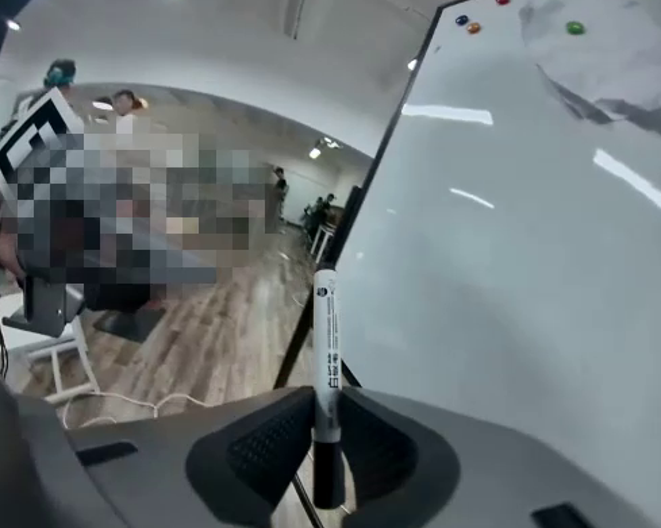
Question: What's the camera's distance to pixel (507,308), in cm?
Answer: 17.2 cm

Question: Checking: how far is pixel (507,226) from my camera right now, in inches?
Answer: 7.4 in

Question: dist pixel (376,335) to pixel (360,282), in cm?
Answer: 9.8 cm

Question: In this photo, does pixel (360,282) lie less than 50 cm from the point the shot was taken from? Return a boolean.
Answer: True

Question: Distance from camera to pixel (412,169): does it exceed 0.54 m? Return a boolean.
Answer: False

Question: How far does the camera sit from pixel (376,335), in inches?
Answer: 12.0 in

